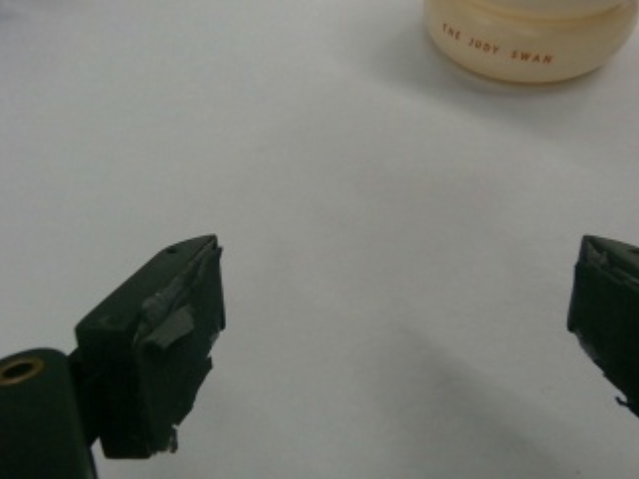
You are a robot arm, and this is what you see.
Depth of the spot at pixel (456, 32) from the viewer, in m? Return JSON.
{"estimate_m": 0.195}
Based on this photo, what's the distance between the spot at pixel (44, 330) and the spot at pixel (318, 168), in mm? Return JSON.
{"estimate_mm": 117}
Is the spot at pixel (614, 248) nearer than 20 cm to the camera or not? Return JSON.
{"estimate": true}
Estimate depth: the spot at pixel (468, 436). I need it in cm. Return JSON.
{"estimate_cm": 12.2}
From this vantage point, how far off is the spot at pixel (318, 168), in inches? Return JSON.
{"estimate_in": 7.3}
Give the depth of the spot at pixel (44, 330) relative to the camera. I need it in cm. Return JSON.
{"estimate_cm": 15.8}
